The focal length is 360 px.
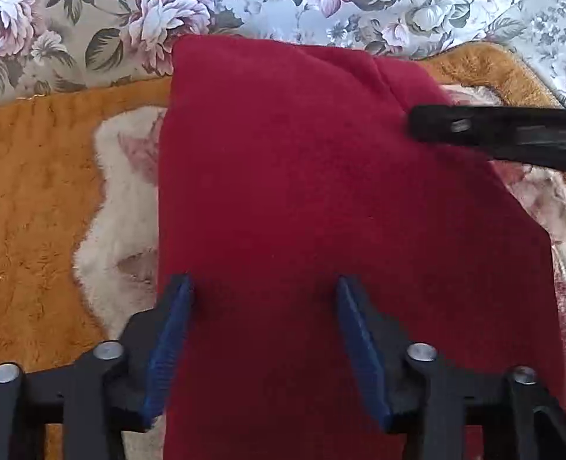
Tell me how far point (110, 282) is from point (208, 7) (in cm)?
23.7

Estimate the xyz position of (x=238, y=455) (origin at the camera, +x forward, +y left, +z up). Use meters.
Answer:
(0.091, 0.012, -0.066)

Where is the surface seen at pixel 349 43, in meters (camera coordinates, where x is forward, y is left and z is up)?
(0.331, -0.070, 0.188)

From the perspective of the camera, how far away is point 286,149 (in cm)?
15.2

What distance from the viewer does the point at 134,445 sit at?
135mm

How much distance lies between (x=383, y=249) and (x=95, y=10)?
0.283m

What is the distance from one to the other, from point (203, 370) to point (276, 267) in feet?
0.143

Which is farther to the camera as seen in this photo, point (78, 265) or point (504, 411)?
point (78, 265)

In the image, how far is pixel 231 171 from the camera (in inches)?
5.72

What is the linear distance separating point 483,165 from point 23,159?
0.983 ft

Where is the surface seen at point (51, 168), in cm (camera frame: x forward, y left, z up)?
(21.6, 16.3, 4.1)

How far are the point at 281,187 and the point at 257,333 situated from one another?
0.190 ft

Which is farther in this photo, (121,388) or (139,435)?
(139,435)

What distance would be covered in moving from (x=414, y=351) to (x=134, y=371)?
0.210ft

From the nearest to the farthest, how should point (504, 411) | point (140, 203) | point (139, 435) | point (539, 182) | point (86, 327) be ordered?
point (504, 411), point (139, 435), point (86, 327), point (140, 203), point (539, 182)

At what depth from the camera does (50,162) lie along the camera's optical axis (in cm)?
21.9

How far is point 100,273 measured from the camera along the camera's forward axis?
179mm

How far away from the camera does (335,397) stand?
0.104m

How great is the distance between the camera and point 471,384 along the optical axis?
0.233 ft

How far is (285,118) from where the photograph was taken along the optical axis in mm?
161

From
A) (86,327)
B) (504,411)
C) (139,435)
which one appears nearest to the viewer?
(504,411)

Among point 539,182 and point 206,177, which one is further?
point 539,182

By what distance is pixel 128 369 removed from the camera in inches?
2.85
